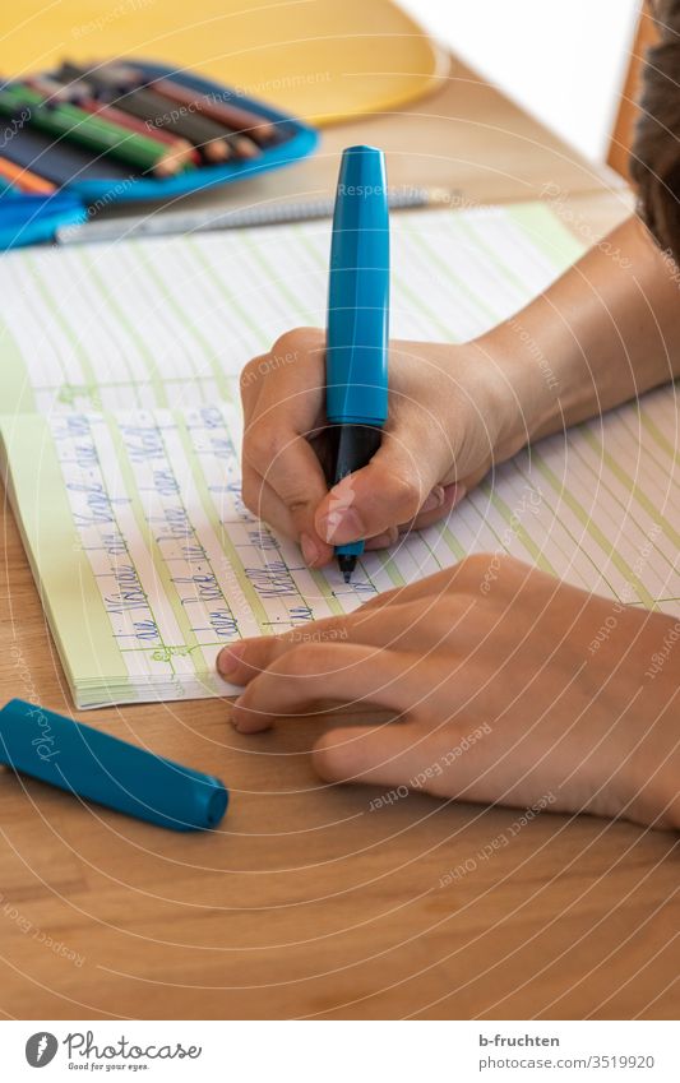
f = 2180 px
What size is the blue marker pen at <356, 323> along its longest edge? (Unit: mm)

125 mm

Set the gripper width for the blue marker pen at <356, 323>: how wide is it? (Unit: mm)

17 mm

